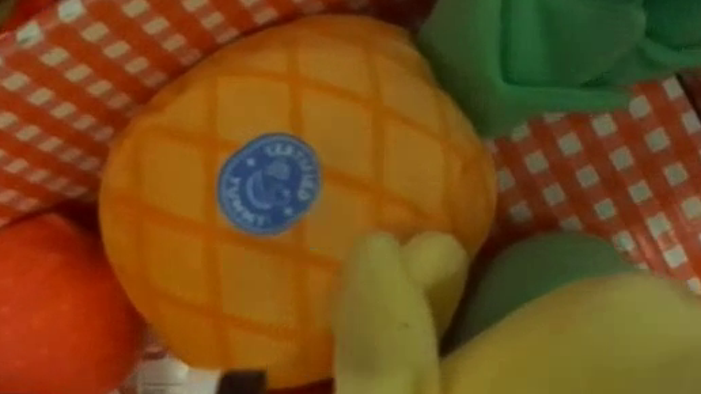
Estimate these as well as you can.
What's the distance to the point at (x=304, y=175) from the camera position? Use cm. No need to be exact. Write numbers in words.
=> twenty-two centimetres
Report the depth value at the point at (x=529, y=90). Use cm. No need to be exact. Write numbers in words.
=> twenty-four centimetres
distance camera the point at (x=538, y=375)
Use cm. No need to be exact. Write numbers in words.
=> eighteen centimetres
Compared with the point at (x=99, y=382), is the point at (x=231, y=67) farther from the camera? (Y/N)
=> N
What depth does the camera see the point at (x=696, y=268) at? Use cm. No need to be exact. Write numbers in words.
=> twenty-eight centimetres
What's the camera's distance to the point at (x=506, y=391)? Use cm. No need to be exact. Write numbers in words.
=> eighteen centimetres
